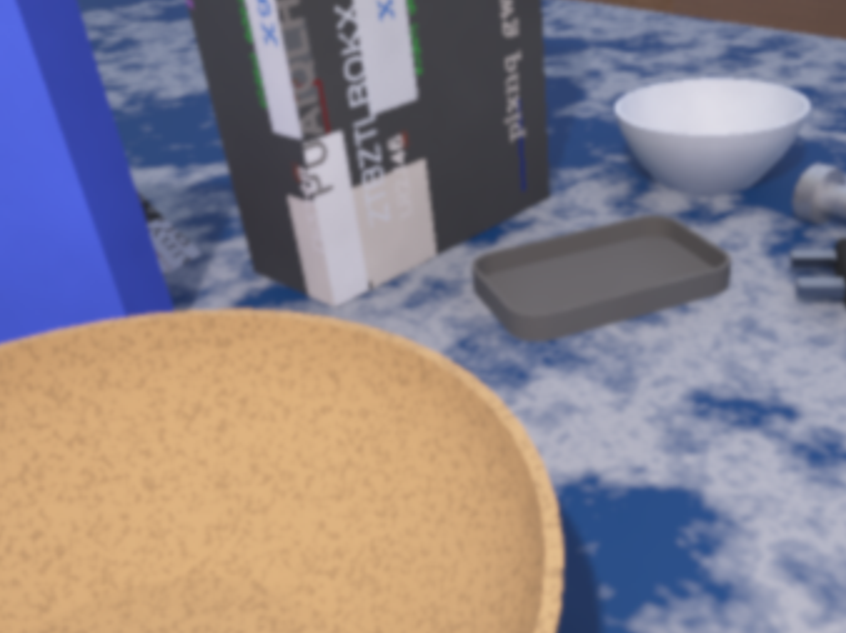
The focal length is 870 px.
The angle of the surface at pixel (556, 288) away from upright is 90 deg.
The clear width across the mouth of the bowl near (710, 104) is 8 cm.
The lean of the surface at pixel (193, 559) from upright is 55 deg.
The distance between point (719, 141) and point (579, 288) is 10 cm.
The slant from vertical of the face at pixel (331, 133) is 0 deg.
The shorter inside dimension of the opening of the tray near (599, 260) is 5 cm.
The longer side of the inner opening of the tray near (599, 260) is 8 cm.
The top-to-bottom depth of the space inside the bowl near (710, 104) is 3 cm.
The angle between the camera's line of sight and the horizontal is 29 deg.
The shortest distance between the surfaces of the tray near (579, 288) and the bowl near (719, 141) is 4 cm.
